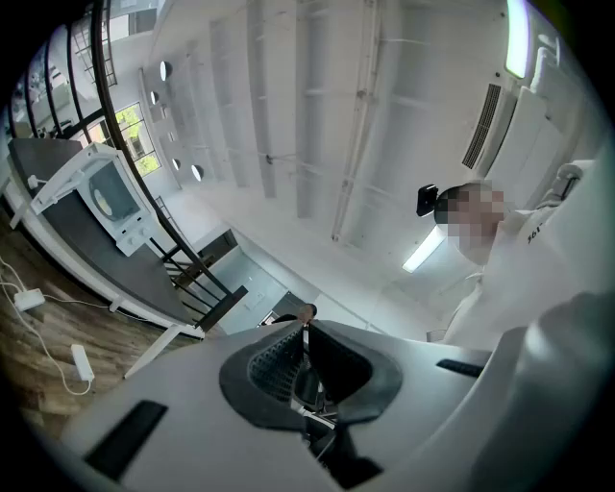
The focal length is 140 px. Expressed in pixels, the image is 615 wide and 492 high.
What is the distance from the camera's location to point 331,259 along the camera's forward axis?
127.89 inches

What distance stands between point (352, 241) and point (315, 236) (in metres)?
0.91

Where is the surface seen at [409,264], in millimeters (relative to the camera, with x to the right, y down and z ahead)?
(1641, 253, 2038)

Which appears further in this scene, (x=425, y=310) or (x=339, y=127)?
(x=425, y=310)

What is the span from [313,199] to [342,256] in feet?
4.94

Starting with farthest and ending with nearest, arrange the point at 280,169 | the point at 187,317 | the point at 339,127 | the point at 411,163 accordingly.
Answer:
the point at 280,169, the point at 339,127, the point at 411,163, the point at 187,317

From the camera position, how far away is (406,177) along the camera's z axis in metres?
1.85

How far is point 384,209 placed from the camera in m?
2.38

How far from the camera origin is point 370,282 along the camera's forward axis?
2.93m

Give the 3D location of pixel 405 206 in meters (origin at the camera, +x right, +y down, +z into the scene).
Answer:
(1.641, -0.719, 2.120)

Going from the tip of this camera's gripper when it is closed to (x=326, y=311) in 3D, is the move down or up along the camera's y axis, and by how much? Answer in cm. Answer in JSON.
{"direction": "down", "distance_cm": 115.8}

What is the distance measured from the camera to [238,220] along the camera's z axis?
3.89 meters

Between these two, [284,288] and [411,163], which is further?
[284,288]

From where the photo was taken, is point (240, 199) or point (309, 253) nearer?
point (309, 253)

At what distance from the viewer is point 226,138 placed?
3.58 metres

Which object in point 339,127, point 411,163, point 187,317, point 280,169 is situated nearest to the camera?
point 187,317

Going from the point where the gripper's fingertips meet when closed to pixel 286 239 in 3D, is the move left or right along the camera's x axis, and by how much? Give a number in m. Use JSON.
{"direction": "left", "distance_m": 0.505}

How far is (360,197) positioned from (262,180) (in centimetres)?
281.9

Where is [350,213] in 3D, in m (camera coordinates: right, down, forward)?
(0.879, -0.716, 2.850)

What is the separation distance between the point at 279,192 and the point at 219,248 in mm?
2770

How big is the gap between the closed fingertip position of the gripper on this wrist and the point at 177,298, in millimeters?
1277

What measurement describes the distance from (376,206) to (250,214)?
3.33 m

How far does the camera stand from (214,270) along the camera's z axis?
4.42m

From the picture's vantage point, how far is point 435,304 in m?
2.54

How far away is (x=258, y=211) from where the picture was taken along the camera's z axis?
13.517 feet

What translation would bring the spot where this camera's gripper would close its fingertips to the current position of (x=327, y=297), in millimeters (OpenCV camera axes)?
(396, 921, 2707)

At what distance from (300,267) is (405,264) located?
203.4 cm
